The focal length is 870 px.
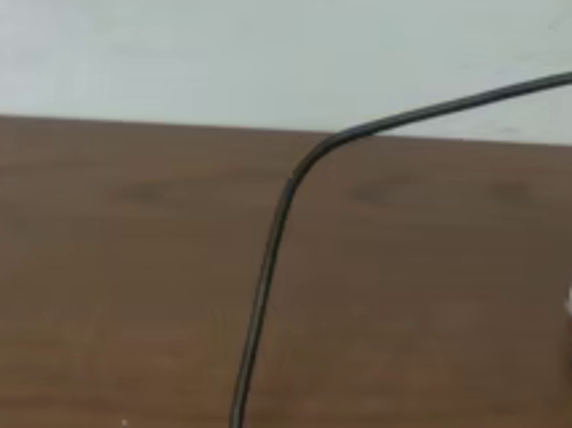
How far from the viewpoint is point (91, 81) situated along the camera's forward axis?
63.2 centimetres

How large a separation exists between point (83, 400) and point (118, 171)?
22.0 cm

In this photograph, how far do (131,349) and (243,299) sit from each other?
61 millimetres

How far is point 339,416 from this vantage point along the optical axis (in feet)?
1.18

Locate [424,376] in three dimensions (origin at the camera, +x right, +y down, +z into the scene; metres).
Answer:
(0.062, 0.073, 0.379)

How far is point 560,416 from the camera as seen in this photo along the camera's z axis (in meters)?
0.35

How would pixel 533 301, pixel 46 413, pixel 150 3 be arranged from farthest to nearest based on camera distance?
pixel 150 3 > pixel 533 301 > pixel 46 413

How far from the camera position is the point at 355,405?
36.5 centimetres

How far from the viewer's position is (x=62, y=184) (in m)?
0.55

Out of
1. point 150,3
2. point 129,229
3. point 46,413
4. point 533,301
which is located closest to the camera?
point 46,413

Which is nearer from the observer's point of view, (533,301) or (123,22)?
(533,301)

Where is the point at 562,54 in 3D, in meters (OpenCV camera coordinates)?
(0.192, -0.111, 0.584)

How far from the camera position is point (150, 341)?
410 millimetres

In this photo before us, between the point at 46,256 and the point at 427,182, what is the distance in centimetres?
23.0

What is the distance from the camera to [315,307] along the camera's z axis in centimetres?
43.0

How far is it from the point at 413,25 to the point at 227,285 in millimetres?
243

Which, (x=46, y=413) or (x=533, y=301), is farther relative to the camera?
(x=533, y=301)

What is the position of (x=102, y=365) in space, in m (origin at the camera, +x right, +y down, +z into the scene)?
(-0.078, 0.067, 0.395)

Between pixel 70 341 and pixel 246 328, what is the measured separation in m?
0.08

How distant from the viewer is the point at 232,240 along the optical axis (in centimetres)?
49.1

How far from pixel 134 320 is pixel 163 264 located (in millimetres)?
51

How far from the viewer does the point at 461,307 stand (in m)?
0.43
